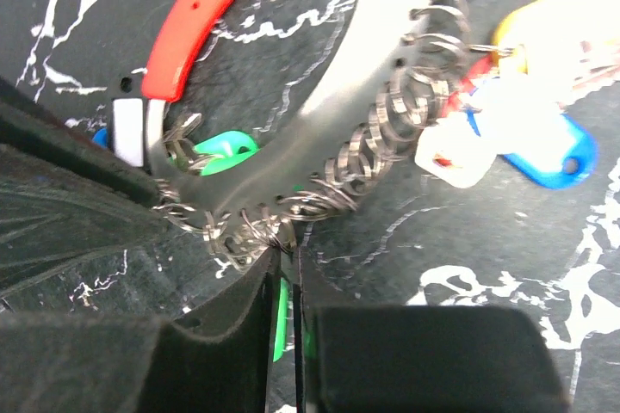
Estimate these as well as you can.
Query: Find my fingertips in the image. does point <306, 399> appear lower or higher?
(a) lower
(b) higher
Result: a
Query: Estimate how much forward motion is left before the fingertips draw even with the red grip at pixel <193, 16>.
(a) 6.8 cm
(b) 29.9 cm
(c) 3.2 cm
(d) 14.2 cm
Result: a
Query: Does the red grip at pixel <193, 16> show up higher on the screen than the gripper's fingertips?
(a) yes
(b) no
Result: a
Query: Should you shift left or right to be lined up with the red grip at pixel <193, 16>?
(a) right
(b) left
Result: b
